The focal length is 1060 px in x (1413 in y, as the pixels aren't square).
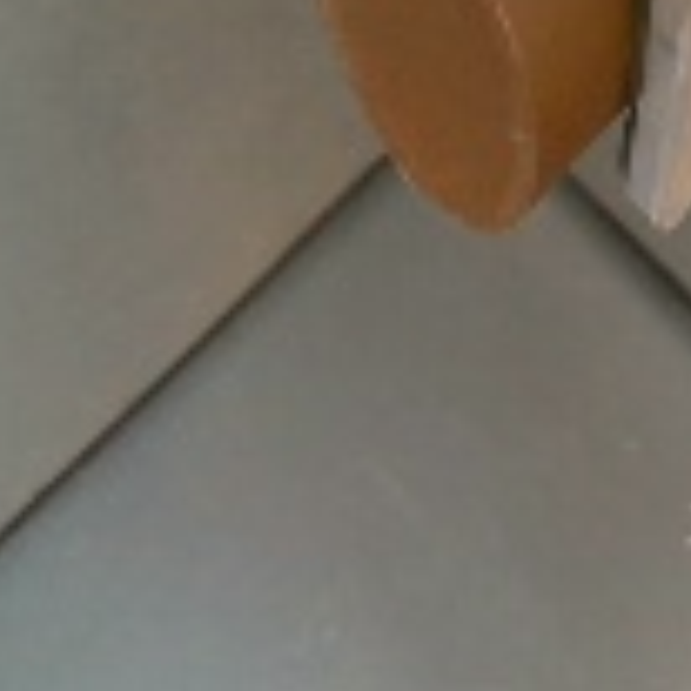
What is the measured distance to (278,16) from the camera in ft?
1.178

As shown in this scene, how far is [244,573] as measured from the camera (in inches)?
13.10

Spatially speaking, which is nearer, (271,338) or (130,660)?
(130,660)

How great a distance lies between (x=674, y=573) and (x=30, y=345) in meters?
0.204

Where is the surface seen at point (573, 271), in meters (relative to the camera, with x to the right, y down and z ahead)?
(0.081, -0.019, 0.364)

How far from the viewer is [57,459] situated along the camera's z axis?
1.129 ft

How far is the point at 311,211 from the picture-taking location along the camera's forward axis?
0.373m

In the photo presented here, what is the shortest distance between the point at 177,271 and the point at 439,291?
8.8 centimetres

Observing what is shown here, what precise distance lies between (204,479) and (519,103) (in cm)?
24.7

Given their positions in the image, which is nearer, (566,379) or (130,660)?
(130,660)

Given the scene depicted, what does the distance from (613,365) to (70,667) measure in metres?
0.183

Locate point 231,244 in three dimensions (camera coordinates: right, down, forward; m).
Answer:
(-0.037, -0.026, 0.361)

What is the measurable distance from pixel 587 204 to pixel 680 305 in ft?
0.148

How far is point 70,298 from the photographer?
339mm

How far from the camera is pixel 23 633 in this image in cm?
33.3

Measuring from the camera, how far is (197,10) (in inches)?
13.63

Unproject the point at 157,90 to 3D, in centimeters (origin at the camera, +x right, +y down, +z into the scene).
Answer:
(-5.9, -6.2, 34.4)

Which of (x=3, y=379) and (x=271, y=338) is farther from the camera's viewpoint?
(x=271, y=338)

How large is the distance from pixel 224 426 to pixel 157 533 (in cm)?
3.3

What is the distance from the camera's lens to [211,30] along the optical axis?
1.144 ft

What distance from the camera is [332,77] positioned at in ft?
1.216
